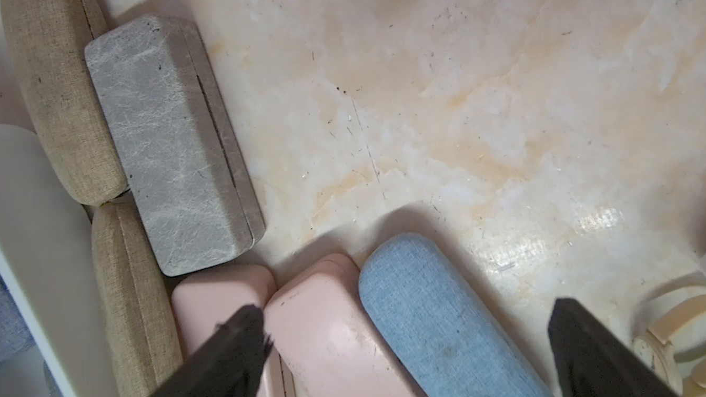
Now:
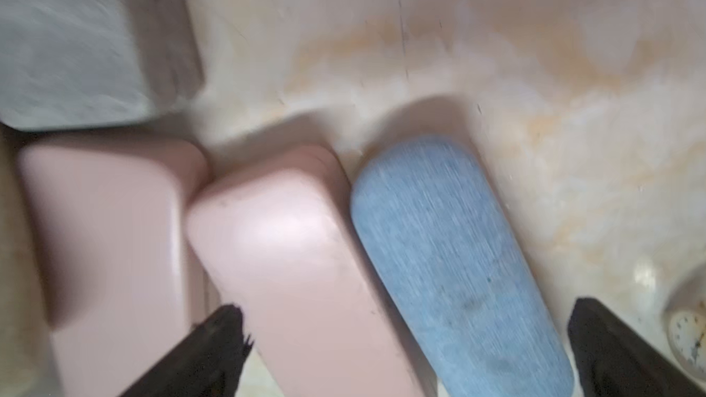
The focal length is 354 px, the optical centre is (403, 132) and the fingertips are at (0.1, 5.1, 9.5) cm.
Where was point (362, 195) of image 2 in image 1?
[363, 283]
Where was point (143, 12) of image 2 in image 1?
[229, 197]
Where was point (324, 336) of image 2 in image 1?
[360, 393]
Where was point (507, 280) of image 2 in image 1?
[472, 329]
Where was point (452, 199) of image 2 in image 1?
[418, 276]
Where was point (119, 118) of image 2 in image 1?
[221, 260]
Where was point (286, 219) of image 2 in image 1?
[321, 308]
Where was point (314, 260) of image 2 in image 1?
[342, 334]
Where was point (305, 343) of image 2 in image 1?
out of view
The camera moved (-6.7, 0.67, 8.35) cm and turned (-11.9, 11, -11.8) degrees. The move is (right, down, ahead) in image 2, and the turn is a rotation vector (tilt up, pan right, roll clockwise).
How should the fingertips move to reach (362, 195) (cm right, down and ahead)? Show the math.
Same point in image 1: (363, 283)
Lens distortion: small
Corrected for the turn = (363, 283) rotated by (11.9, -11, 11.8) degrees = (274, 189)
Parallax in x = 274 - 362 = -88 px
Pixels from centre = 274 - 403 = -129 px
Depth = (focal length · move right - pixels from centre · move ahead) / parallax = (354 · (-6.7) - (-129) · 8.35) / (-88) = (-2371.8 - (-1077.15)) / (-88) = -1294.65 / (-88) = 14.7 cm
Right of the camera ≈ -1.7 cm
Down from the camera ≈ 2.4 cm
Offset = (right, down, depth) - fingertips = (-1.7, 2.4, 14.7) - (0.1, 5.1, 9.5) = (-1.8, -2.7, 5.2) cm
Would closing now pinch that exact spot? no
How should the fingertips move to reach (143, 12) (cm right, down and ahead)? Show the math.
Same point in image 1: (229, 197)
Lens distortion: small, but non-square pixels can throw off triangulation
Depth ≈ 13.4 cm
Right of the camera ≈ -9.9 cm
Down from the camera ≈ -4.3 cm
Offset = (right, down, depth) - fingertips = (-9.9, -4.3, 13.4) - (0.1, 5.1, 9.5) = (-10.0, -9.4, 3.9) cm
Would closing now pinch that exact spot? no
